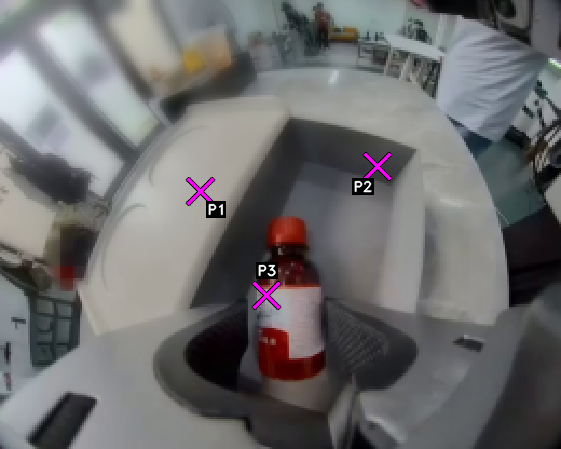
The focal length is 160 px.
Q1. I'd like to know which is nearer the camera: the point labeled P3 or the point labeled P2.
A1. The closer one is the point labeled P3.

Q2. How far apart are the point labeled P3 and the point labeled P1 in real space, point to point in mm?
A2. That's roughly 87 millimetres.

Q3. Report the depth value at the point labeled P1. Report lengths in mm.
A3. About 103 millimetres.

